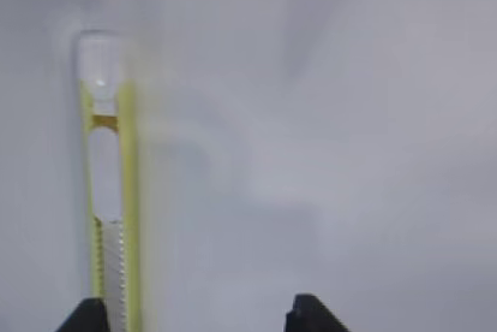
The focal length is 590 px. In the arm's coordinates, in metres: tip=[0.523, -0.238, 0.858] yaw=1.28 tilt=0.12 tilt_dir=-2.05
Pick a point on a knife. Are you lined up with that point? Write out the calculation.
Knife: pixel (112, 225)
Going straight down, the gripper lands at: (212, 192)
Gap right in the image: about -0.029 m
Gap up in the image: about -0.008 m
Image right, in the arm's axes = (cos(yaw), sin(yaw)) = (cos(1.28), sin(1.28)) = (0.287, 0.958)
Image up, in the arm's axes = (-sin(yaw), cos(yaw)) = (-0.958, 0.287)
Move = gap right * image right + gap up * image up = -0.029 * (0.287, 0.958) + (-0.008) * (-0.958, 0.287) = (-0.001, -0.030) m
Goal = tip + move = (0.523, -0.238) + (-0.001, -0.030) = (0.522, -0.268) m
Distance to move = sqrt((-0.001)^2 + (-0.030)^2) = 0.030 m
Lined up (within 0.02 m)? 0.030 >= 0.02, so no
